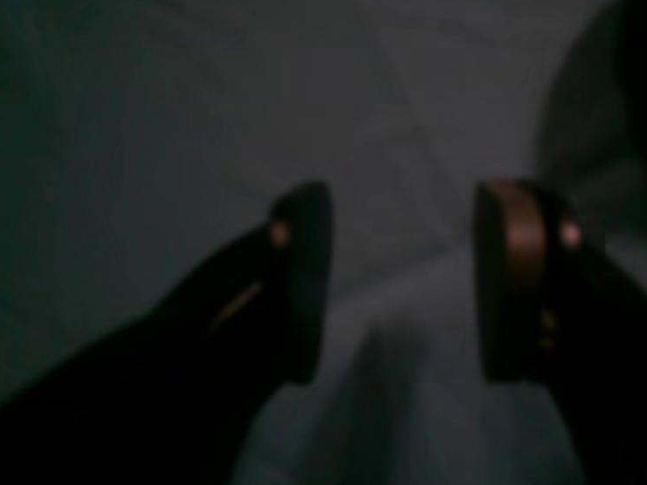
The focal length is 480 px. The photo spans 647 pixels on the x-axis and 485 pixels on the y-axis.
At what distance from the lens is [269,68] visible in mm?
176

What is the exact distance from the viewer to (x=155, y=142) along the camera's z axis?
197 mm

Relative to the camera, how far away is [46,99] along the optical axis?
22.0 centimetres

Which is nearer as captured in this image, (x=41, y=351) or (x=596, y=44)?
(x=596, y=44)

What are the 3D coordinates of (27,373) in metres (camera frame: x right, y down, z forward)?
(-0.123, 0.056, 0.228)

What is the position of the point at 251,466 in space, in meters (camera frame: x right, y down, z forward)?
(-0.026, 0.084, 0.184)

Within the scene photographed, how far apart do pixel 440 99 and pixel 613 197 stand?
0.062m

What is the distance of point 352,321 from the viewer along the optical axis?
0.164 meters

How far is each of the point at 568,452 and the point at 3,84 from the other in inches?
10.36

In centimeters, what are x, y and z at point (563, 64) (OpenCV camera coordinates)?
(7.2, -5.4, 13.3)

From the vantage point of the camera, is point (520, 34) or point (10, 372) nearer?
point (520, 34)

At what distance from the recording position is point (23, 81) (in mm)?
225

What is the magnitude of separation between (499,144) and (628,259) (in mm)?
52

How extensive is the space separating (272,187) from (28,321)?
0.422 feet

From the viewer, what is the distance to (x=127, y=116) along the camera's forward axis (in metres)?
0.202

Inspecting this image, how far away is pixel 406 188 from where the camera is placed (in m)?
0.155

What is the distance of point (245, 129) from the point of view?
0.590 feet

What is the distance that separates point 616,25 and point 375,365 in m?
0.130

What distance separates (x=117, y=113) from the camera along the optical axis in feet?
0.671

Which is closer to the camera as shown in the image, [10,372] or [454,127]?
[454,127]

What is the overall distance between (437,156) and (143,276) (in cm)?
12.4
